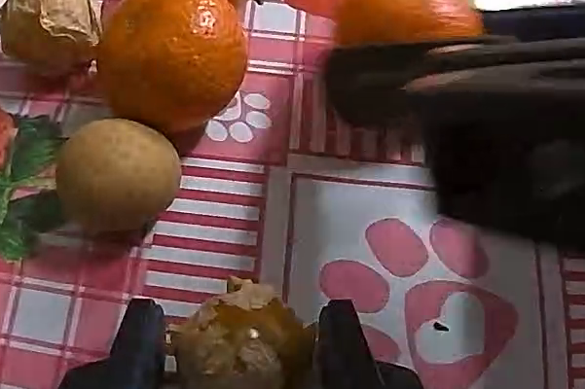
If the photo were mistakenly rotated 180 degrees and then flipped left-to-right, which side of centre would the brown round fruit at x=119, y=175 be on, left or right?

left

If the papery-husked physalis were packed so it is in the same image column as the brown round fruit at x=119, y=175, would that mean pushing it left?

yes

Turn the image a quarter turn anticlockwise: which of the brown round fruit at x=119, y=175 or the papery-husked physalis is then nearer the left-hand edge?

the brown round fruit

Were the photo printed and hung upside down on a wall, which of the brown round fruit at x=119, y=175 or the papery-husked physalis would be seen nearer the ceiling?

the papery-husked physalis

